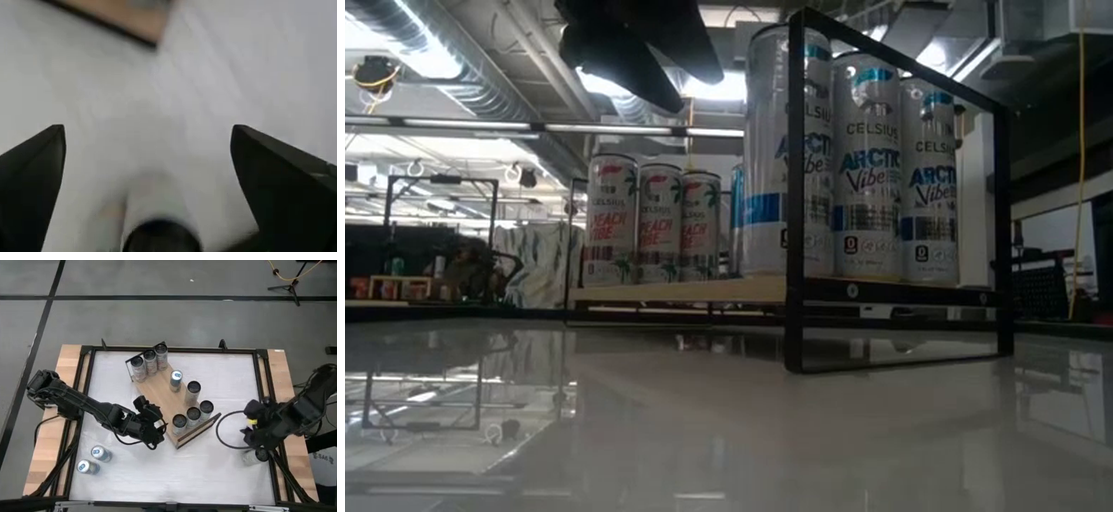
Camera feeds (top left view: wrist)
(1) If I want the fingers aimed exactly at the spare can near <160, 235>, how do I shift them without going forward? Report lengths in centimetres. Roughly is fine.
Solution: right by 1 centimetre / down by 12 centimetres
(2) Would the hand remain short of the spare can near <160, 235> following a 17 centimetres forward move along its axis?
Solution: no
